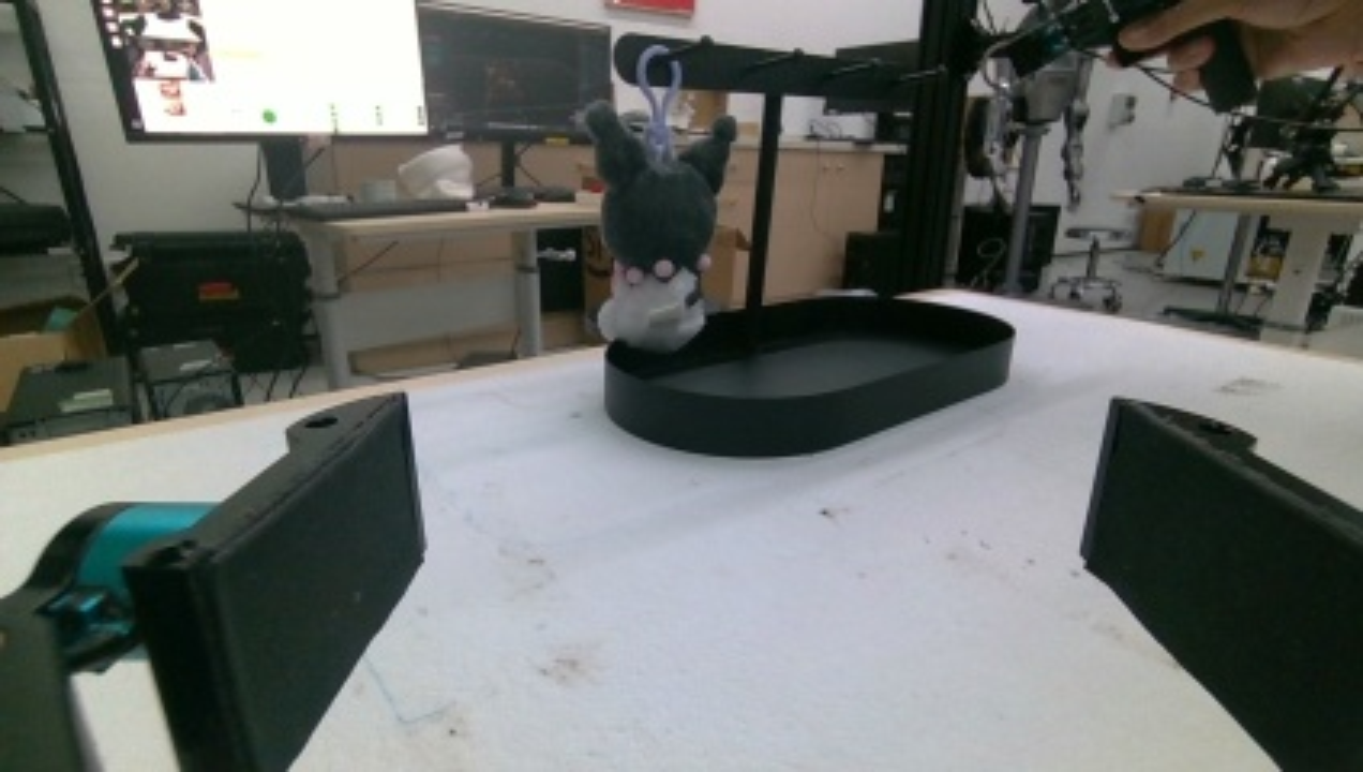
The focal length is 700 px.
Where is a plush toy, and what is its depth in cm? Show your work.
Location: (660, 184)
Edge pixels: (637, 344), (657, 152)
Apparent span = sqrt((657 - 637)^2 + (344 - 152)^2) = 193 px
Physical span: about 10.2 cm
Depth = focal length * physical span / apparent span = 700 * 10.2 / 193 = 37.0 cm
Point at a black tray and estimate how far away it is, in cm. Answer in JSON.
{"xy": [859, 361], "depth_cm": 48.3}
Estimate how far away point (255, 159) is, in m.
2.620
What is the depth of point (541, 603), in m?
0.222
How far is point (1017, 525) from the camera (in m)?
0.273
